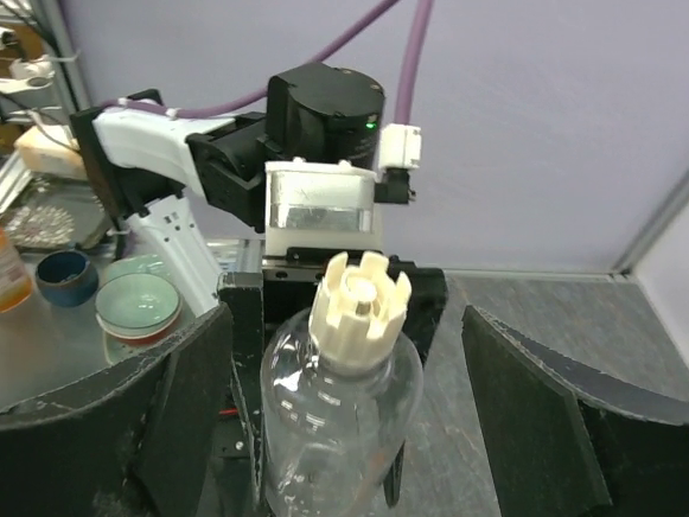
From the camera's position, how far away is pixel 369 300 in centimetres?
15.1

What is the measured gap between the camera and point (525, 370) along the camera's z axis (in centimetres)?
9.5

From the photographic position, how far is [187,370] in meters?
0.110

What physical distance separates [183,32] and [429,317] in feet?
1.873

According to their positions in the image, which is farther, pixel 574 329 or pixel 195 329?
pixel 574 329

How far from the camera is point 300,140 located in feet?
0.877

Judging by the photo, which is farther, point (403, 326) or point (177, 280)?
point (177, 280)

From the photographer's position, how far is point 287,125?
0.270 meters

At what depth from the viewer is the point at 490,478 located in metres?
0.639

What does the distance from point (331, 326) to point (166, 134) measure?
293 millimetres

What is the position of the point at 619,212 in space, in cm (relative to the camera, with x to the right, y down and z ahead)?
(53.8, -8.9, 88.9)

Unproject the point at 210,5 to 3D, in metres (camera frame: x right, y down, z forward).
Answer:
(-0.173, -0.327, 0.595)

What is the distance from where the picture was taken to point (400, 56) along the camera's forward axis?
25.70 inches

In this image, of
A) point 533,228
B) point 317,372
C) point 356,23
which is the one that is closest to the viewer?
point 317,372

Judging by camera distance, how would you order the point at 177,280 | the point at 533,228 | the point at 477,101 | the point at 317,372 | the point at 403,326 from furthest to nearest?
the point at 533,228, the point at 477,101, the point at 177,280, the point at 403,326, the point at 317,372

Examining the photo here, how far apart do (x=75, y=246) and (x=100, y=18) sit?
0.378 meters

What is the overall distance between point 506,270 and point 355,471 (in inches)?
32.51

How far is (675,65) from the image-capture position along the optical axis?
676 mm

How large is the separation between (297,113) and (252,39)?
44.0 cm

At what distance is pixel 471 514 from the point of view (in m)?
0.604

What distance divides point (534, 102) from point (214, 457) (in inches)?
27.46

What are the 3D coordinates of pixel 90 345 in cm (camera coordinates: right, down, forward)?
(-38.8, 13.3, 71.3)

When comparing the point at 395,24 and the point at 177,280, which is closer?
the point at 177,280
